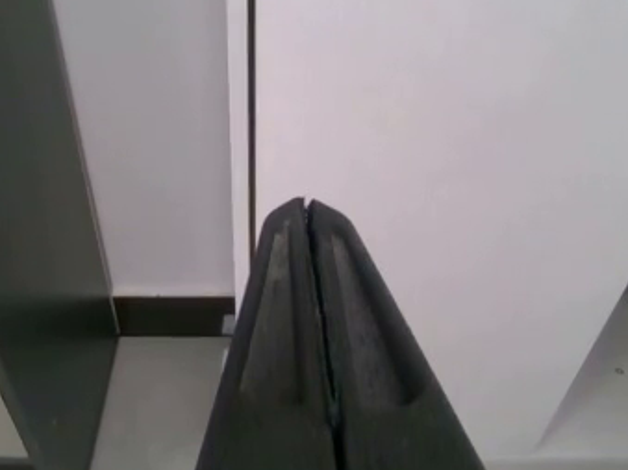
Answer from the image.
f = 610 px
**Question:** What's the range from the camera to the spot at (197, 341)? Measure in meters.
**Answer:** 0.733 m

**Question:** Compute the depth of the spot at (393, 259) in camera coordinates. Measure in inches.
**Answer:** 13.5 in

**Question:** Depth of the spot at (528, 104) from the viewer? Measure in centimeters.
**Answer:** 28.7 cm

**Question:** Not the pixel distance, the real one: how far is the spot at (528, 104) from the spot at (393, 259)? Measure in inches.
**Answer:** 4.1 in

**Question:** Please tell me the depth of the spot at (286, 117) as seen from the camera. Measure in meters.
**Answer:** 0.278 m

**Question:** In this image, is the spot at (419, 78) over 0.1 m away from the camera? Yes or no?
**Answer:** yes

